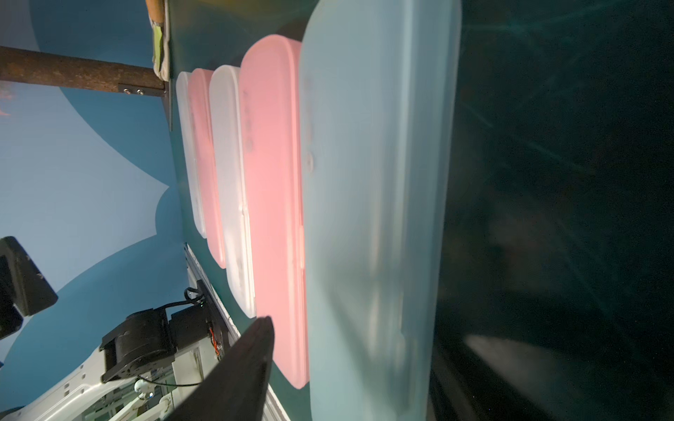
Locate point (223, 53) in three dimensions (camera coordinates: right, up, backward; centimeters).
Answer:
(-10.9, 13.0, -22.7)

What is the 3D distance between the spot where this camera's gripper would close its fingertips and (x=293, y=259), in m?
0.06

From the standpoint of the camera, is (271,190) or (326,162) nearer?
(326,162)

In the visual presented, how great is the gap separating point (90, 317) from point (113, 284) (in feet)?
0.29

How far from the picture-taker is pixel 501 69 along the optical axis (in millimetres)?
67

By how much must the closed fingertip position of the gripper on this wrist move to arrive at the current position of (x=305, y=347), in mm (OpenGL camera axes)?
(-26, -42, -62)

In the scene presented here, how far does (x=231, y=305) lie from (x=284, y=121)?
325 millimetres

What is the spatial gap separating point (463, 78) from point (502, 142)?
2.2cm

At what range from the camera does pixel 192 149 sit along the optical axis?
31.9cm

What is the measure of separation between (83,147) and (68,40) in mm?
210

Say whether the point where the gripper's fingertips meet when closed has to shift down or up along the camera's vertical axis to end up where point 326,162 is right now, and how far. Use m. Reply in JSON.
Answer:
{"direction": "up", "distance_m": 0.064}

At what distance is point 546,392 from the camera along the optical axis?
70 mm

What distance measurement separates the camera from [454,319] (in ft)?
0.29

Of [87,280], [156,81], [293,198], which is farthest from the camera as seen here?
[87,280]

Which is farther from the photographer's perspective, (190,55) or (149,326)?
(149,326)

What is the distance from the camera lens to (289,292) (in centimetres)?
15.2

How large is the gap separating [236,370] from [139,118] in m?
0.74

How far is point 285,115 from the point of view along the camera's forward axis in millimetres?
127

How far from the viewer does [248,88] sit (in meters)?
0.16

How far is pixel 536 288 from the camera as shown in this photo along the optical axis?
6.8 centimetres

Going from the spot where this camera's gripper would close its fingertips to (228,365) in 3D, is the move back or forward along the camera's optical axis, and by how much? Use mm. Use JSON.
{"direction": "back", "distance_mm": 23}

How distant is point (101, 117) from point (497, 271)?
79.6 centimetres

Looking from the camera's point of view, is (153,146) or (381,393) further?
(153,146)

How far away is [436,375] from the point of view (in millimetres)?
82

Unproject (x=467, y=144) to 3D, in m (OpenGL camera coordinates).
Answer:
(0.042, 0.016, -0.077)

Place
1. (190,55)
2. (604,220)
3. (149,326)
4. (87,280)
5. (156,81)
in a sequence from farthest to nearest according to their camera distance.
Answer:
(87,280)
(156,81)
(149,326)
(190,55)
(604,220)

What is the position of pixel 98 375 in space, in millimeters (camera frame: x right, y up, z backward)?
(-367, -256, -363)
